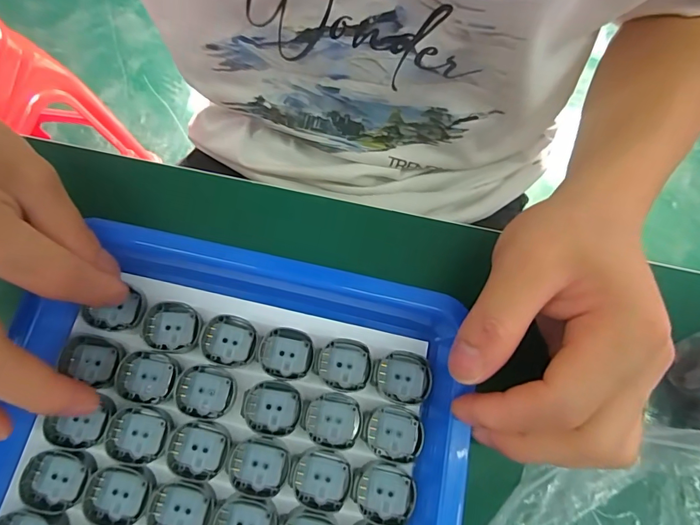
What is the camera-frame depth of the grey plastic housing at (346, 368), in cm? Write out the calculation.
Edges: (316, 365), (371, 365)
Real span across the view ~ 2.7 cm
Apparent span = 371 - 316 = 55 px
Focal length ~ 420 px
Distance from the camera = focal length * real span / apparent span = 420 * 2.7 / 55 = 20.6 cm
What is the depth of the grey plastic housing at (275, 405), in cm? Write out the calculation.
Edges: (241, 408), (301, 408)
Real span across the view ~ 2.9 cm
Apparent span = 301 - 241 = 60 px
Distance from the camera = focal length * real span / apparent span = 420 * 2.9 / 60 = 20.3 cm
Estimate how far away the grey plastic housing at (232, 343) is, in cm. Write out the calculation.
Edges: (200, 340), (256, 340)
Real span across the view ~ 2.8 cm
Apparent span = 256 - 200 = 56 px
Distance from the camera = focal length * real span / apparent span = 420 * 2.8 / 56 = 21.0 cm
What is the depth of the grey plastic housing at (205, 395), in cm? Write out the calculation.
Edges: (175, 392), (235, 392)
Real span across the view ~ 2.9 cm
Apparent span = 235 - 175 = 60 px
Distance from the camera = focal length * real span / apparent span = 420 * 2.9 / 60 = 20.3 cm
